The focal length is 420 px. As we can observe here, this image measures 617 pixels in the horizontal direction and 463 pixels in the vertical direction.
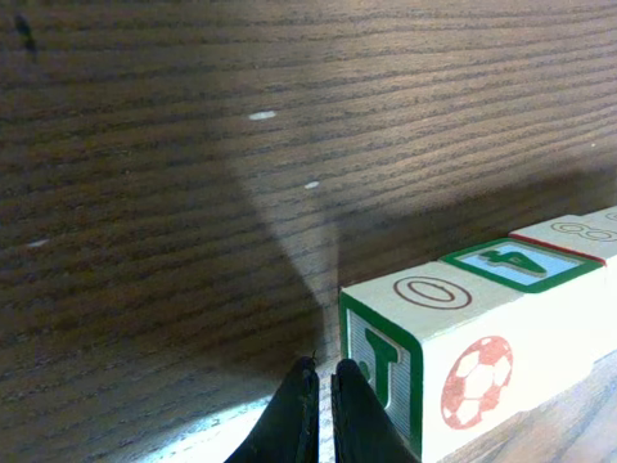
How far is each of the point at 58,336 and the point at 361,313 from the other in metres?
0.057

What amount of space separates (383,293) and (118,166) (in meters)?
0.058

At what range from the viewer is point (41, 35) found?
64 mm

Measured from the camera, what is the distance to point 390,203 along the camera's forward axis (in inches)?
3.99

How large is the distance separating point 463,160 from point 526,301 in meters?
0.042

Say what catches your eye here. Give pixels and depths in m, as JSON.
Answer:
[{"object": "end block", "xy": [427, 302], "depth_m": 0.086}]

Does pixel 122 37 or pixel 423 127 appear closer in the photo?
pixel 122 37

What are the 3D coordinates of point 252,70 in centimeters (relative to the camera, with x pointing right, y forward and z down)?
(-1.0, 7.9, -3.0)

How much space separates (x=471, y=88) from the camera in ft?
0.347

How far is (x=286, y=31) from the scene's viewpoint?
0.265 feet

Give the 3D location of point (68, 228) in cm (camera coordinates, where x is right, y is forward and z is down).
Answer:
(-4.0, 7.1, -0.1)

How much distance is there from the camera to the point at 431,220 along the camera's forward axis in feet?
0.357

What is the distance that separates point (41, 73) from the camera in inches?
2.56

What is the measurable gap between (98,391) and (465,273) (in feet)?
0.269

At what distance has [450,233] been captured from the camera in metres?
0.113

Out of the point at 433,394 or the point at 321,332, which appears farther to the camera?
the point at 321,332

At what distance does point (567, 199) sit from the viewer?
13.6 cm
